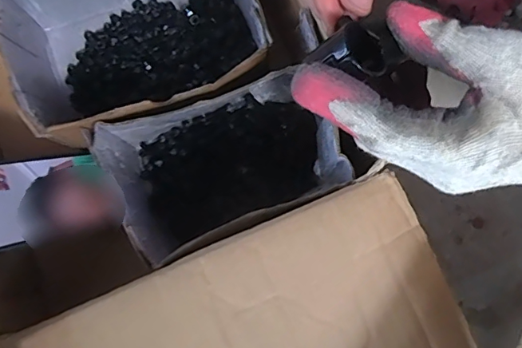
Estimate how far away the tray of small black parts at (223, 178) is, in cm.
41.3
